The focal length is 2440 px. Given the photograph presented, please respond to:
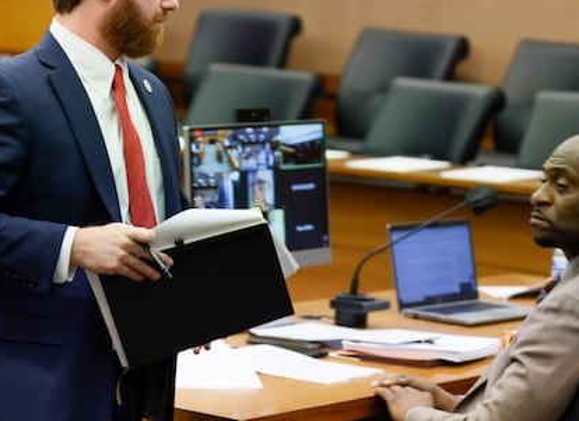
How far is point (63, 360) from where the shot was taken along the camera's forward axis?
3411 millimetres

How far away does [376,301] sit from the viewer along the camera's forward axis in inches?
227

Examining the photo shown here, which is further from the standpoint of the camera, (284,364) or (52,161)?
(284,364)

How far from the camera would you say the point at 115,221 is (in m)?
3.47

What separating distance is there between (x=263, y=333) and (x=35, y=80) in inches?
72.8

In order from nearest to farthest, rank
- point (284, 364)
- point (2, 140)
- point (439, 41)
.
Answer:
point (2, 140) < point (284, 364) < point (439, 41)

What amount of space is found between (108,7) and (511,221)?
4304mm

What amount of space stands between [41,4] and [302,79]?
186 inches

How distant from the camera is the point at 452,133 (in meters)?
10.3

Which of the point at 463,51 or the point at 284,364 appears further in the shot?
the point at 463,51

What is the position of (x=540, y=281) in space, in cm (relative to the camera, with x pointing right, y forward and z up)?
(70, 680, -20)

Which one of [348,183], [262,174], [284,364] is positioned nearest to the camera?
[284,364]

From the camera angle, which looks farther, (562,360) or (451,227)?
(451,227)

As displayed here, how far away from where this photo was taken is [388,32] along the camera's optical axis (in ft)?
41.3

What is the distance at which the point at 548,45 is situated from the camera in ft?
38.5

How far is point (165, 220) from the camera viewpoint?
3.62 metres

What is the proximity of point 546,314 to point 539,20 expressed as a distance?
9.11m

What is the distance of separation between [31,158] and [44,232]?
0.17 m

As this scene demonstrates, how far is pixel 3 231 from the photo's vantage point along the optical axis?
3.26 m

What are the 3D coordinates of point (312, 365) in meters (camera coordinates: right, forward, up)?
(0.05, 4.77, -0.30)

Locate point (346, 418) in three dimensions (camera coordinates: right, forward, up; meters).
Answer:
(0.10, 4.34, -0.37)

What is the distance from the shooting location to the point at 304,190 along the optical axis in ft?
19.0

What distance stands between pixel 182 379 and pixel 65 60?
1047 mm
